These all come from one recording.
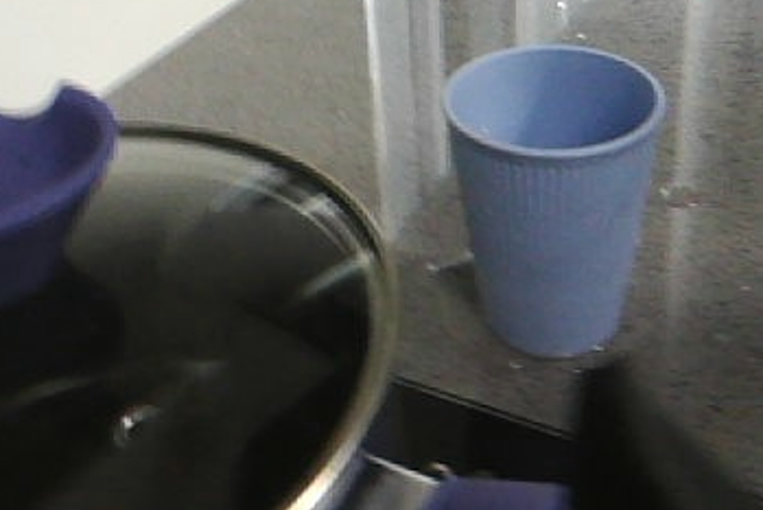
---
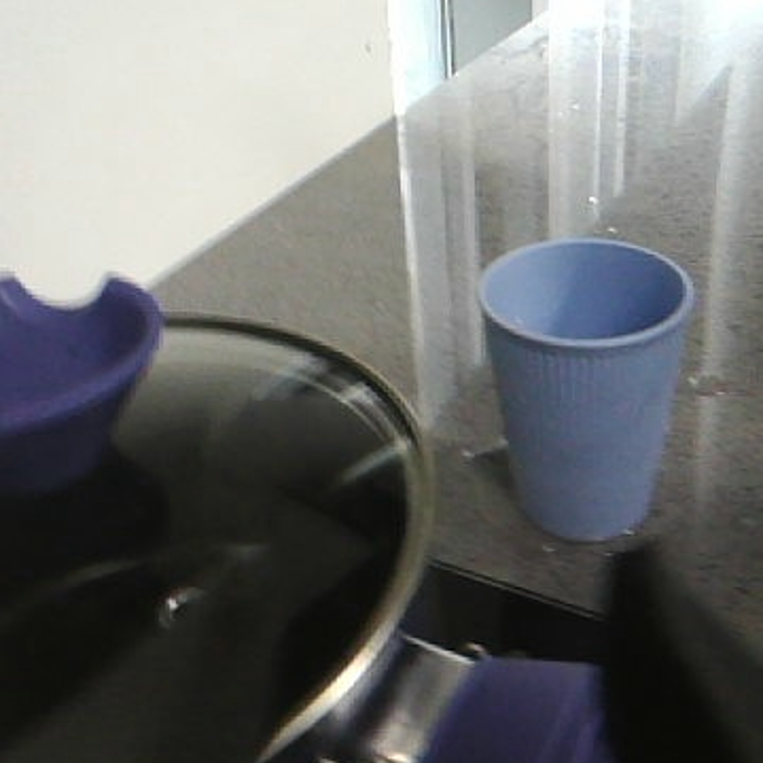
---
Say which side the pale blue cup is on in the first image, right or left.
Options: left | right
right
